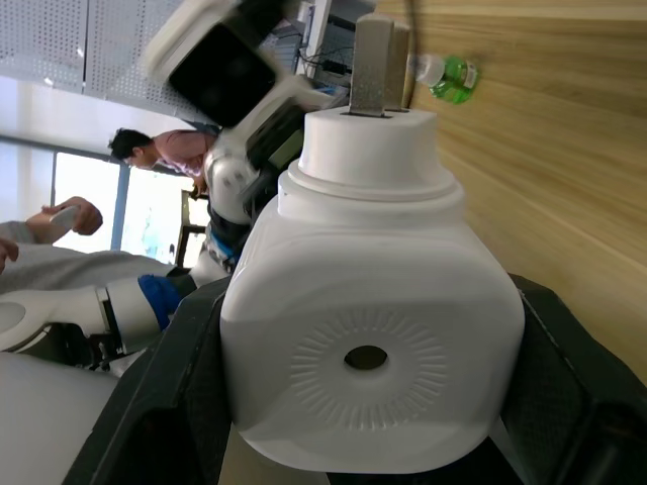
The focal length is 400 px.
- Estimate depth: the point at (290, 248). Spell it out.
- seven centimetres
- Looking at this photo, is the point at (536, 141) farther from the camera than the point at (268, 279)?
- yep
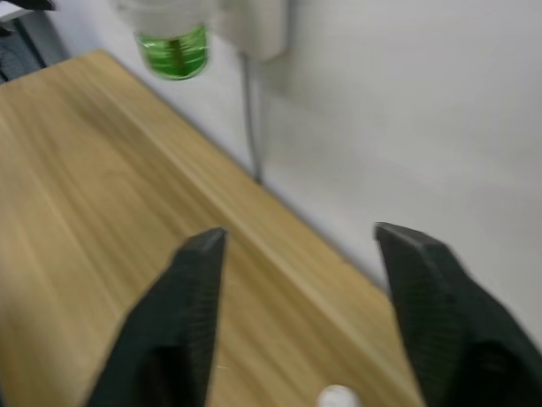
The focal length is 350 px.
- Estimate depth: the point at (244, 244). Spell it out.
- thirty-five centimetres
- Looking at this photo, is the point at (265, 267) farther from the camera than the point at (334, 378)?
- yep
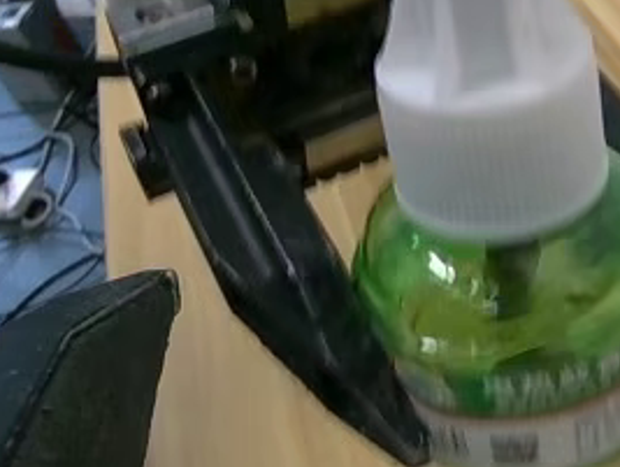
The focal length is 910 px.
- Estimate depth: the point at (516, 142). Spell it out.
- ten centimetres
- Looking at this photo, is the point at (135, 405) farther from the camera than the point at (472, 259)?
- nope
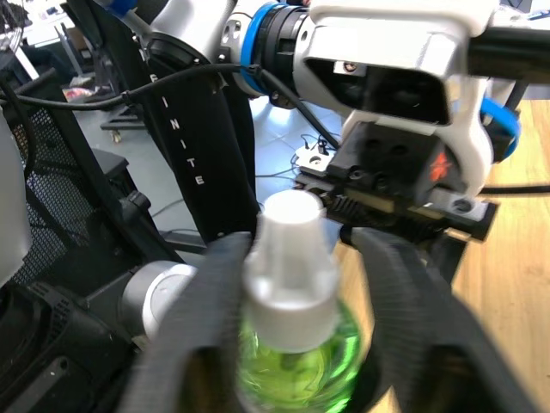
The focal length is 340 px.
- Estimate depth: the point at (425, 206). Spell it out.
- twelve centimetres
- Looking at this photo, is the point at (445, 107) farther from the camera than the point at (33, 298)?
- nope
